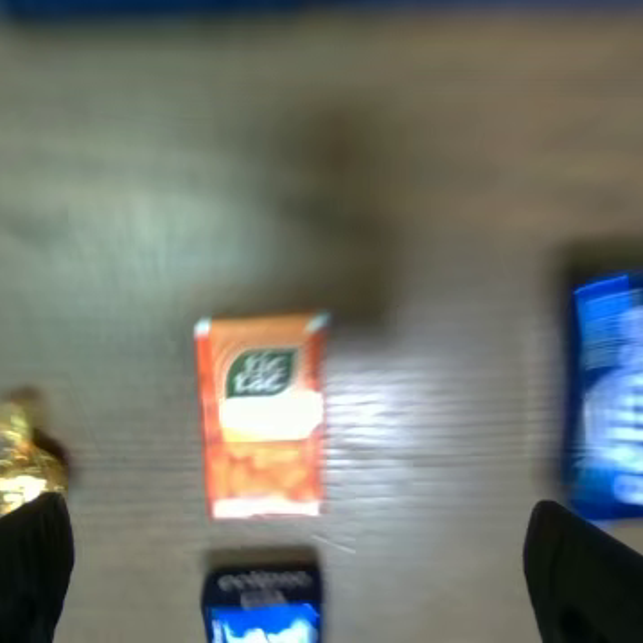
Question: How wide do my fingers need to spread to hold the orange box? Answer in centimeters. Return JSON.
Answer: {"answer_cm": 3.5}

Question: What is the direct line distance between the orange box at (259, 413) and the gold candy at (18, 451)? Answer in centimeters. Return JSON.
Answer: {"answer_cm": 7.8}

Question: Please estimate the real-world length of the orange box, taking its longest visible dimension. Answer in centimeters. Return JSON.
Answer: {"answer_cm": 6.0}

